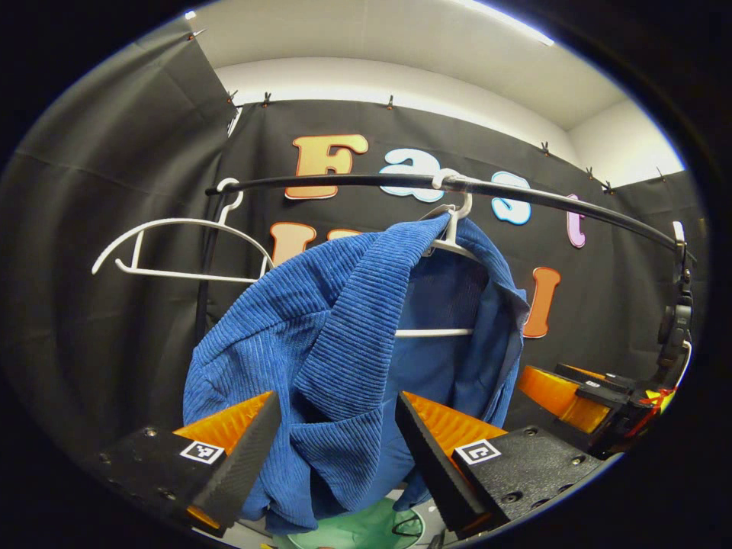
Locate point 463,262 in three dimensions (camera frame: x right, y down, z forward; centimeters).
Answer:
(10.8, -1.5, 25.5)

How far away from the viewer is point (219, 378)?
11.5 centimetres

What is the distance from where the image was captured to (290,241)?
744 mm

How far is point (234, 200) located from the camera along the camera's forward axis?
37.2cm

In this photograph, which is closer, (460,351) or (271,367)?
(271,367)

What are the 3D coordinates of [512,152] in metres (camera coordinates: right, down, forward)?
(0.634, -0.582, 0.766)

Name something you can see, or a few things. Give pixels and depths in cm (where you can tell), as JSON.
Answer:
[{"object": "blue jacket", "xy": [343, 343], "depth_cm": 14.5}, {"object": "empty hanger", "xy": [175, 248]}, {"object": "green laundry hamper", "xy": [357, 530]}, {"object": "black rail", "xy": [503, 190], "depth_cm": 21.7}]

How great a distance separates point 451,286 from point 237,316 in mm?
214

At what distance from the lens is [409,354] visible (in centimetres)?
24.1

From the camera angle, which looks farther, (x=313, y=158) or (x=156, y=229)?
(x=313, y=158)

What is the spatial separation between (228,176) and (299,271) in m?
0.880

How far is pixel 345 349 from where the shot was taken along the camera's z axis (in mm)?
144

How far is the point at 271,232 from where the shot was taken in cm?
74.9

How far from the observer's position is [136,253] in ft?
0.621

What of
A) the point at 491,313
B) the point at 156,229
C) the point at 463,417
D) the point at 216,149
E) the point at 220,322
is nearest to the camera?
the point at 463,417

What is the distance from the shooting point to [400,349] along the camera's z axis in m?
0.238

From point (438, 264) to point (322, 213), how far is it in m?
0.580

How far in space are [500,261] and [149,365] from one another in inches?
36.09
